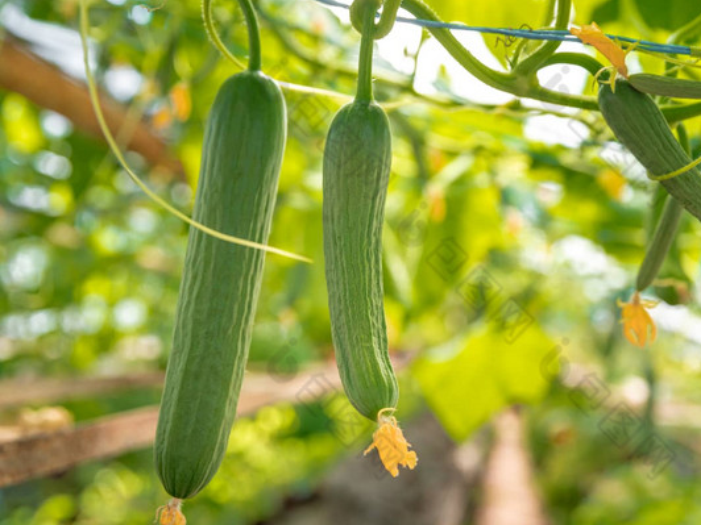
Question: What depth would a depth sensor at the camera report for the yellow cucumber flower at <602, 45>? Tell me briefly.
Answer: Around 32.3 cm.

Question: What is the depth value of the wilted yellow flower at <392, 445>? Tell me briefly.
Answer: Approximately 32.3 cm.

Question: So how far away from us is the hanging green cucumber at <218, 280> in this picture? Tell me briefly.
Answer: 34.1 cm.

